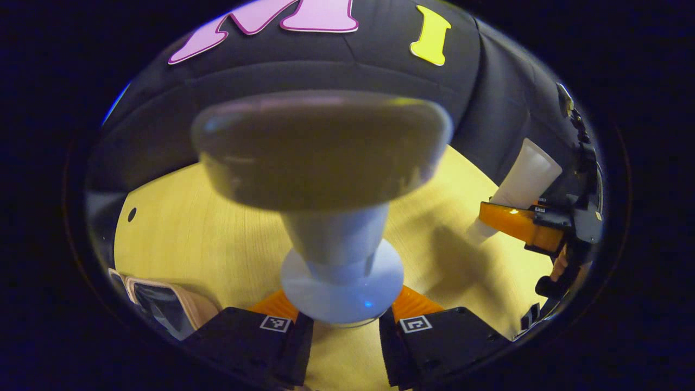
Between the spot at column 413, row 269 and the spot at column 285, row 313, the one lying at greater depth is the spot at column 413, row 269.
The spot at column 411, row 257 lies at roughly 0.23 m from the camera.
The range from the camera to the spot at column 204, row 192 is 0.27 m.
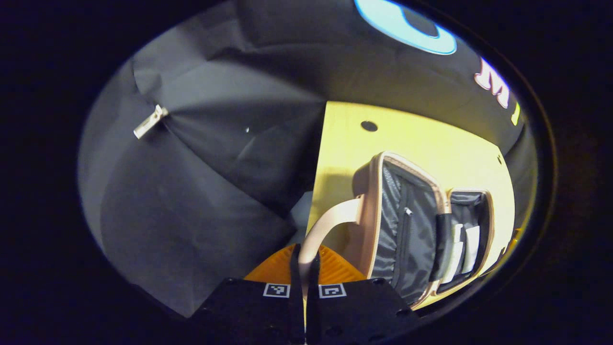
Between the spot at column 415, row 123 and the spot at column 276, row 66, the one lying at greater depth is the spot at column 415, row 123.
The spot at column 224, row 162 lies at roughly 0.37 m from the camera.
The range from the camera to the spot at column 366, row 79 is 0.34 m.
